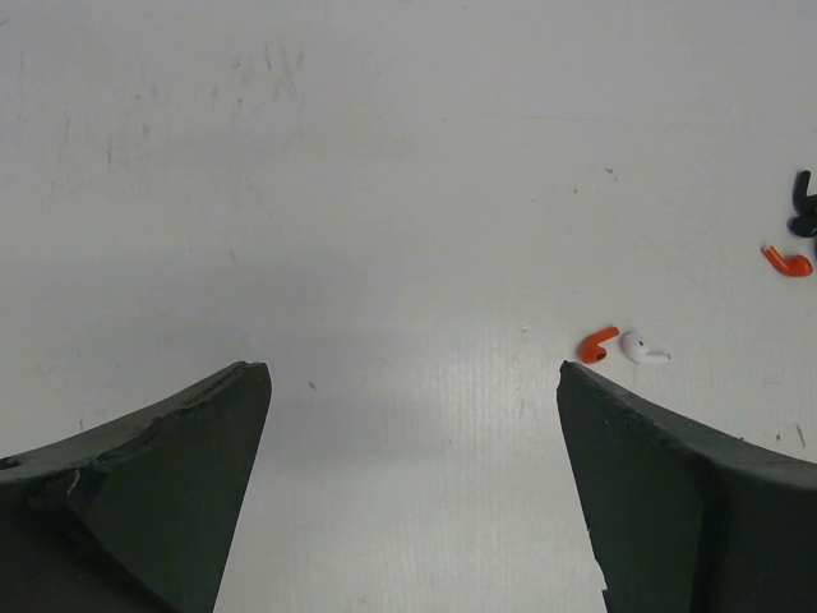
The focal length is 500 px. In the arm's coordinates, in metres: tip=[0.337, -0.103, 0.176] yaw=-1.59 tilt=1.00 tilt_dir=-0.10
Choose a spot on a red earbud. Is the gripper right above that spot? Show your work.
Red earbud: at (795, 264)
Where the gripper would land: (379, 372)
Error right in the picture: about 0.277 m
Error up in the picture: about 0.072 m
Picture right, in the arm's axes = (cos(yaw), sin(yaw)) = (cos(-1.59), sin(-1.59)) = (-0.019, -1.000)
Picture up, in the arm's axes = (-sin(yaw), cos(yaw)) = (1.000, -0.019)
Move = error right * picture right + error up * picture up = 0.277 * (-0.019, -1.000) + 0.072 * (1.000, -0.019) = (0.067, -0.278) m
Goal = tip + move = (0.337, -0.103) + (0.067, -0.278) = (0.404, -0.381) m
Distance to move = sqrt(0.067^2 + (-0.278)^2) = 0.286 m
Lined up (within 0.02 m)? 0.286 >= 0.02, so no
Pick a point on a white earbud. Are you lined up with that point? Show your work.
White earbud: at (633, 345)
Where the gripper would land: (379, 372)
Error right in the picture: about 0.163 m
Error up in the picture: about 0.018 m
Picture right, in the arm's axes = (cos(yaw), sin(yaw)) = (cos(-1.59), sin(-1.59)) = (-0.019, -1.000)
Picture up, in the arm's axes = (-sin(yaw), cos(yaw)) = (1.000, -0.019)
Move = error right * picture right + error up * picture up = 0.163 * (-0.019, -1.000) + 0.018 * (1.000, -0.019) = (0.015, -0.163) m
Goal = tip + move = (0.337, -0.103) + (0.015, -0.163) = (0.352, -0.266) m
Distance to move = sqrt(0.015^2 + (-0.163)^2) = 0.164 m
Lined up (within 0.02 m)? 0.164 >= 0.02, so no
